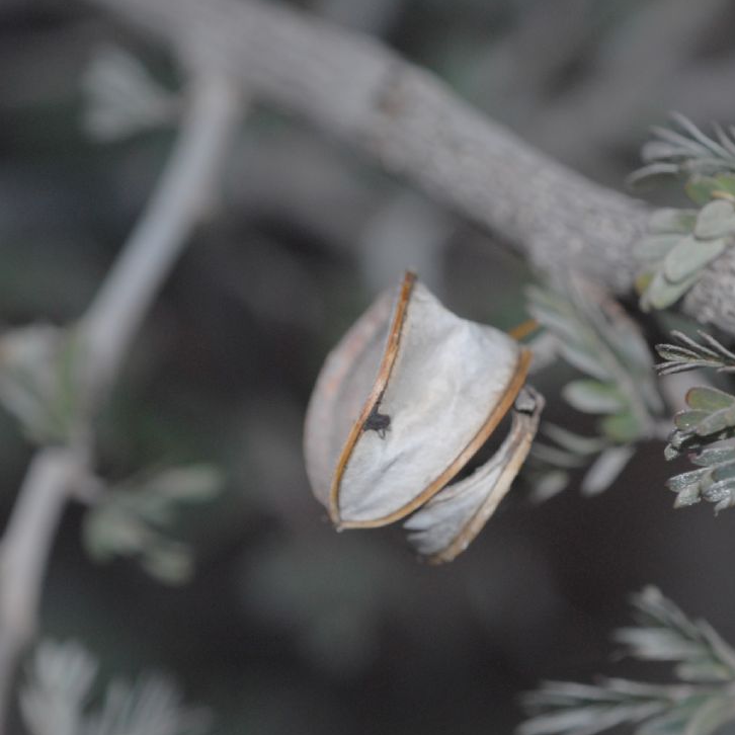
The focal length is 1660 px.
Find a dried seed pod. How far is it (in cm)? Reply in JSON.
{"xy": [416, 417], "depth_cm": 11.9}
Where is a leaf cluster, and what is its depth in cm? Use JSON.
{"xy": [600, 386], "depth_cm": 14.0}
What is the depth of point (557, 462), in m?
0.142
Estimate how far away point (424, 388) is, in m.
0.120
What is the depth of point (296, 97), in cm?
19.5
